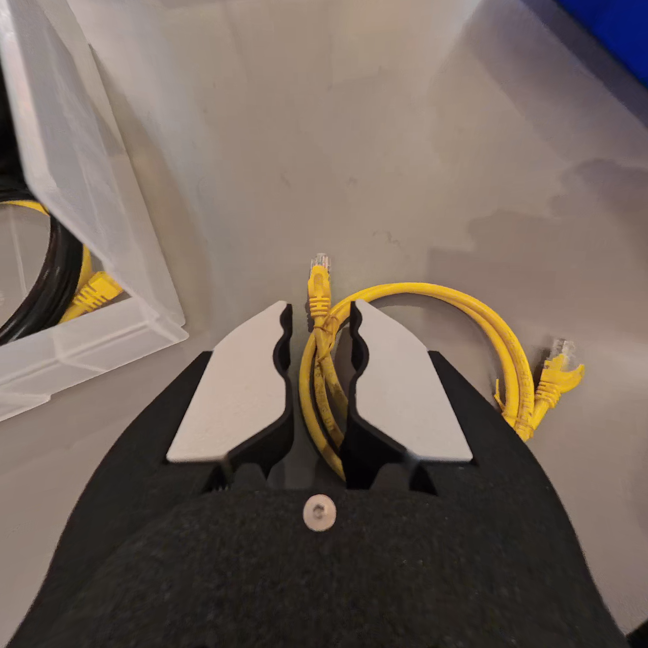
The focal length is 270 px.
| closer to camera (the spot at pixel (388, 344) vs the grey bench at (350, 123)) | The spot at pixel (388, 344) |
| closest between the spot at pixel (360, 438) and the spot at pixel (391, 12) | The spot at pixel (360, 438) |
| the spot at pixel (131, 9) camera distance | 231 mm |
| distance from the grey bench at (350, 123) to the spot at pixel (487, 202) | 117 mm |
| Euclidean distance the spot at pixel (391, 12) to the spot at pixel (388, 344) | 329 mm |
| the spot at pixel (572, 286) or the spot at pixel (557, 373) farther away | The spot at pixel (572, 286) |
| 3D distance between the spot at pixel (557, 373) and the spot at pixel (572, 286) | 68 mm |
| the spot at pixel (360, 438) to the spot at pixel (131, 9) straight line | 380 mm |
